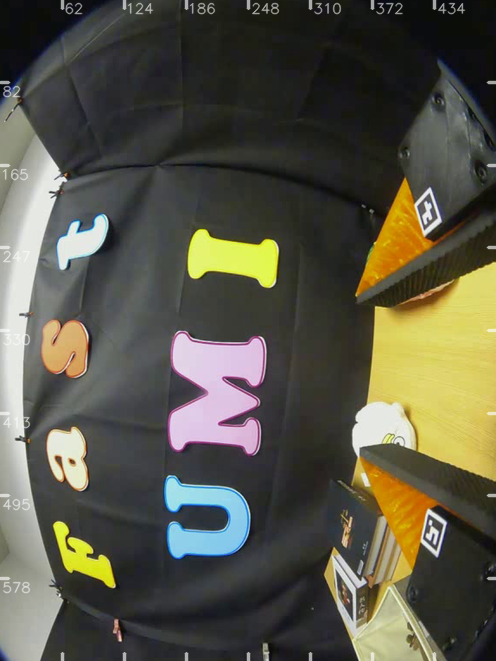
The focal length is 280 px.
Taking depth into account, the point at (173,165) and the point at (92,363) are 789 mm apart.
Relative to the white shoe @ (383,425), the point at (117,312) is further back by 281 mm.
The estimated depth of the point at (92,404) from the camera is 757 mm.
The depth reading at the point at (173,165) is 925 mm.
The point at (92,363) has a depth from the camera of 783 mm.
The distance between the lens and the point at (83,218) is 844 mm.
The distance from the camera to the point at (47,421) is 721 mm.
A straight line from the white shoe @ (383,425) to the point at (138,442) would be 790 mm long.
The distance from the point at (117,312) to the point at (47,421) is 501 mm.
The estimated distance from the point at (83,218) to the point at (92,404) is 694 mm.
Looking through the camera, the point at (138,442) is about 770 mm away.
